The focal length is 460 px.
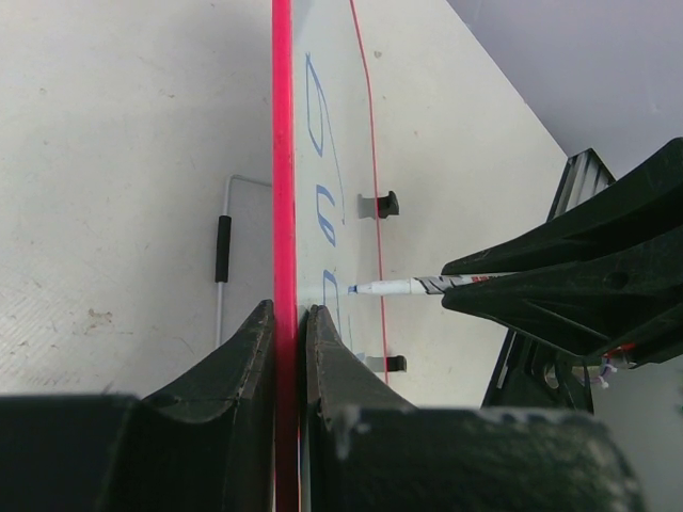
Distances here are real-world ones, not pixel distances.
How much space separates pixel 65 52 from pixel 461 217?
41.7cm

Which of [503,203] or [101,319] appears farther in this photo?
[503,203]

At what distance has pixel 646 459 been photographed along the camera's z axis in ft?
2.14

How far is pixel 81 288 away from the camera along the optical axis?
11.73 inches

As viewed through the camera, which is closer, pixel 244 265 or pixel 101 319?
pixel 101 319

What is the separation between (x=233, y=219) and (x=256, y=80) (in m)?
0.14

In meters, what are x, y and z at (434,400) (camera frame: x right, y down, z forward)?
(0.091, 0.142, 0.458)

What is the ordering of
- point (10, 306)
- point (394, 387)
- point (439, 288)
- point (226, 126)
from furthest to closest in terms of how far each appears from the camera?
1. point (394, 387)
2. point (226, 126)
3. point (10, 306)
4. point (439, 288)

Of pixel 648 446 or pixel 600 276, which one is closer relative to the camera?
pixel 600 276

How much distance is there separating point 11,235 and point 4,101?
0.304 ft

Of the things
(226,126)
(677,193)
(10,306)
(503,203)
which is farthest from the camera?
(503,203)

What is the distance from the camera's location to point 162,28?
374 millimetres

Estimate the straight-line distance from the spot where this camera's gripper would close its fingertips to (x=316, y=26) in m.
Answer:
0.12

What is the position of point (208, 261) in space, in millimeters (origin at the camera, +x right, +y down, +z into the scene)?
(-104, 5, 354)

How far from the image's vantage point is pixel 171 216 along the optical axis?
13.56 inches

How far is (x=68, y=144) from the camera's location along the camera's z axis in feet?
1.02

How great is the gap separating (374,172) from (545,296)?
0.27 meters

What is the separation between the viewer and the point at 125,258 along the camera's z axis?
12.53 inches

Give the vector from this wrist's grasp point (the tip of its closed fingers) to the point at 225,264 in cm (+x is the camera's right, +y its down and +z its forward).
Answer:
(-7.6, -1.2, 21.0)

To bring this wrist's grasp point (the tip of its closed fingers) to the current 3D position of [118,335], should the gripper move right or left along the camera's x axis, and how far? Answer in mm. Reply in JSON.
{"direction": "left", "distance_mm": 137}

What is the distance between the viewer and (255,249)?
38.0 centimetres

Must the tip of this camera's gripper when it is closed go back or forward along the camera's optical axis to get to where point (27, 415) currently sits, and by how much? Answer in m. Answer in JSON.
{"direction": "back", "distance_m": 0.117}

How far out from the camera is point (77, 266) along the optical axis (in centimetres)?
29.9

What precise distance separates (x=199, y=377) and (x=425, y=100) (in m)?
0.53

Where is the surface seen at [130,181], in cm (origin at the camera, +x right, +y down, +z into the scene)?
(-15.6, -5.5, 33.2)

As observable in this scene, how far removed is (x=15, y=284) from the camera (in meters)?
0.28
